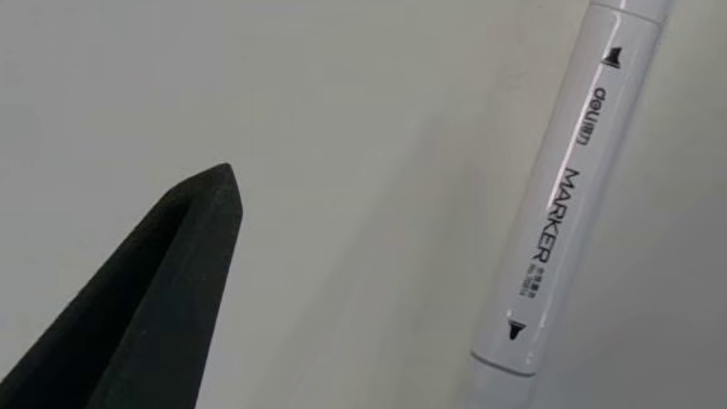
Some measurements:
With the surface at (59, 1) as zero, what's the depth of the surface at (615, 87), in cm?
-5.3 cm
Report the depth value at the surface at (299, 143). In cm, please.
20.0 cm
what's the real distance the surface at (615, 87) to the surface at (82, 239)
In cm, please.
13.9 cm
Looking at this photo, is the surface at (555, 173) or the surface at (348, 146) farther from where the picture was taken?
The surface at (348, 146)
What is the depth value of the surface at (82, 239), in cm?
22.2 cm
